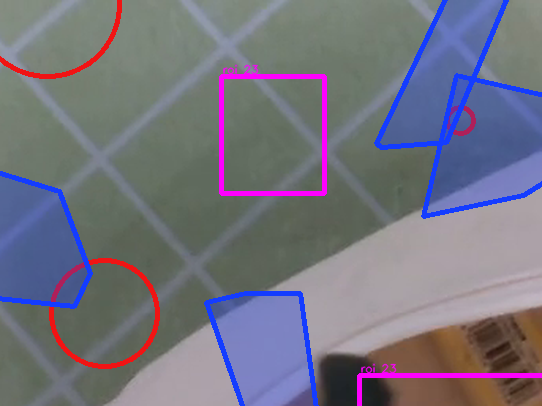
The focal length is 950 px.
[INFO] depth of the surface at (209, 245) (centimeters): 28.9
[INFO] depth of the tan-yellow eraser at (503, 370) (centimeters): 28.1
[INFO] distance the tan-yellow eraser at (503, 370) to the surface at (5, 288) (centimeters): 14.8
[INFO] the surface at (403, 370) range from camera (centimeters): 28.8
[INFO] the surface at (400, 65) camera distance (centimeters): 29.9
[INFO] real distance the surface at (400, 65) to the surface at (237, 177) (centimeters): 6.1
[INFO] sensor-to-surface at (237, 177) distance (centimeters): 29.2
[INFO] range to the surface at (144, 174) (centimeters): 29.1
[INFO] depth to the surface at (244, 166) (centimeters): 29.3
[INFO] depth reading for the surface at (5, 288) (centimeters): 28.5
